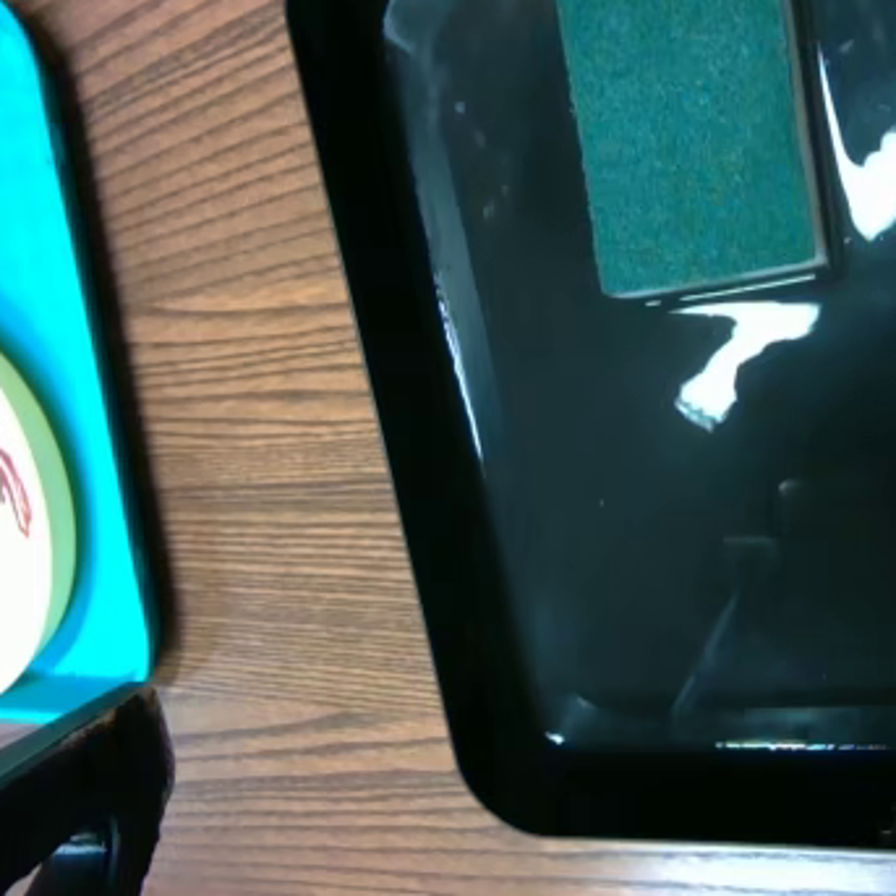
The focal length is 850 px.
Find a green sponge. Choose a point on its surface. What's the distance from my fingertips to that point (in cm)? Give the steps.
Where the fingertips would meet: pixel (567, 733), depth ≈ 9.5 cm
Green sponge: pixel (672, 19), depth ≈ 20.6 cm
Forward = object depth - fingertip depth = 20.6 - 9.5 = 11.1 cm
Right of the fingertips ≈ 2.5 cm
Down from the fingertips ≈ -13.3 cm
Distance = sqrt(forward^2 + right^2 + down^2) = sqrt(11.1^2 + 2.5^2 + (-13.3)^2) = 17.5 cm
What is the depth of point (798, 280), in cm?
23.4
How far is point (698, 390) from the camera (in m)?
0.251
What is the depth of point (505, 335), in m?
0.271
